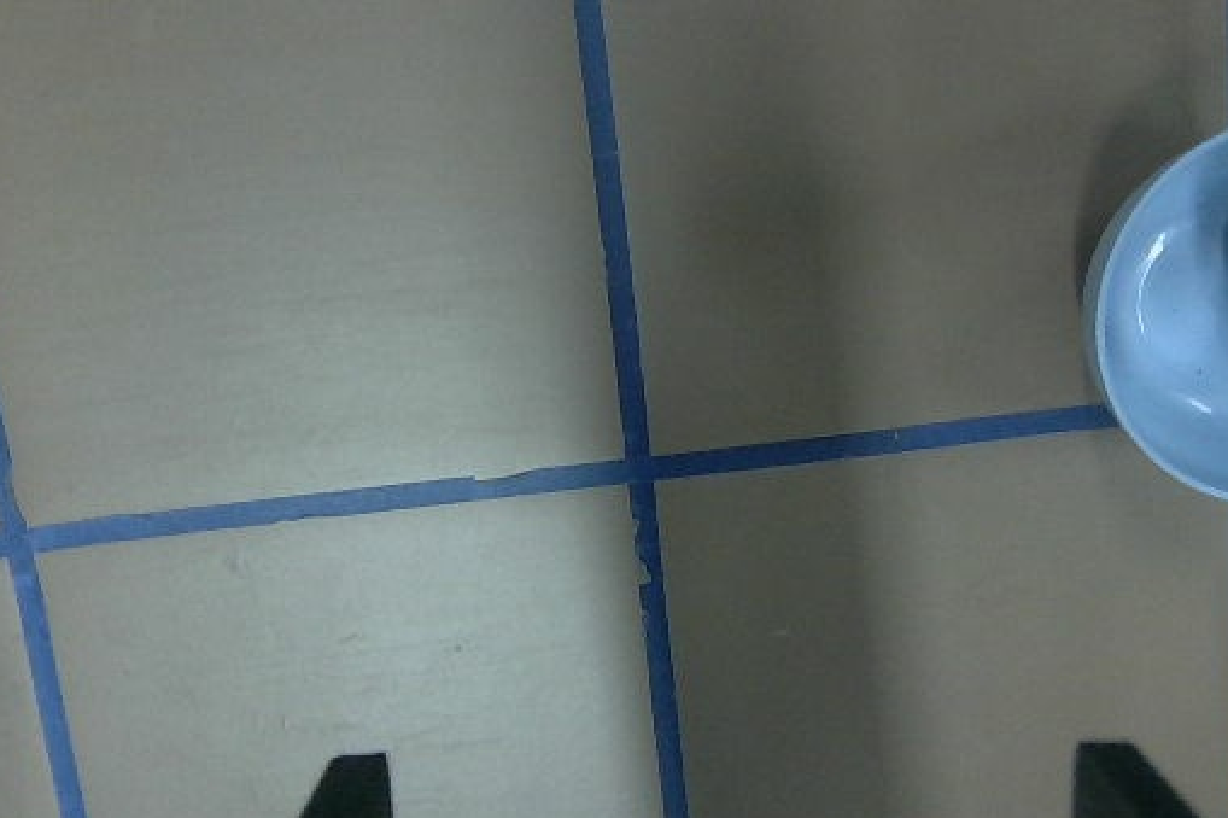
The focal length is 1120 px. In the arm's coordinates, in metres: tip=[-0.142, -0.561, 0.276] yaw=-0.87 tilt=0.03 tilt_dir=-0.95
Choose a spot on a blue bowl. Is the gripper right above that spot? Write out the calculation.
Blue bowl: pixel (1214, 247)
Where the gripper would land: (651, 440)
Offset right in the image ~ 0.213 m
Offset up in the image ~ 0.068 m
Image right, in the arm's axes = (cos(yaw), sin(yaw)) = (cos(-0.87), sin(-0.87)) = (0.645, -0.764)
Image up, in the arm's axes = (-sin(yaw), cos(yaw)) = (0.764, 0.645)
Move = offset right * image right + offset up * image up = 0.213 * (0.645, -0.764) + 0.068 * (0.764, 0.645) = (0.189, -0.119) m
Target = tip + move = (-0.142, -0.561) + (0.189, -0.119) = (0.047, -0.680) m
Length of the move = sqrt(0.189**2 + (-0.119)**2) = 0.223 m
Lined up (within 0.02 m)? 0.223 >= 0.02, so no
